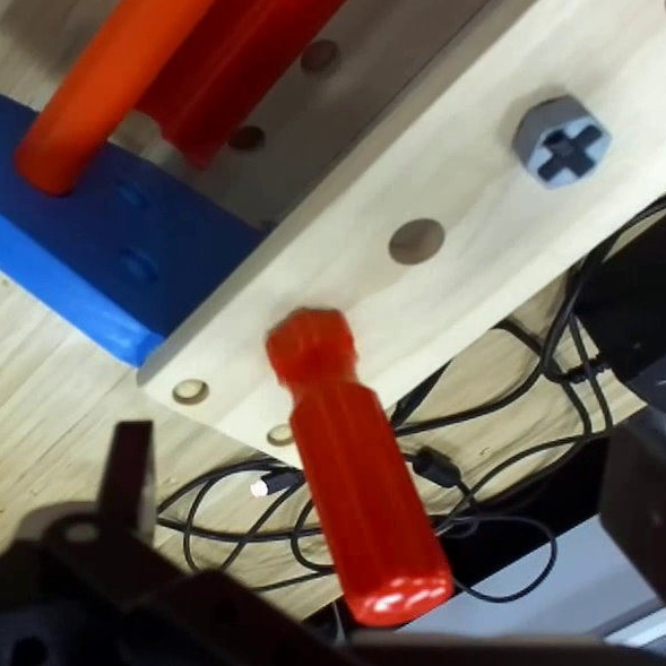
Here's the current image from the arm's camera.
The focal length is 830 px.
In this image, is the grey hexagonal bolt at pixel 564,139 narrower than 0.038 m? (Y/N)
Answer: Y.
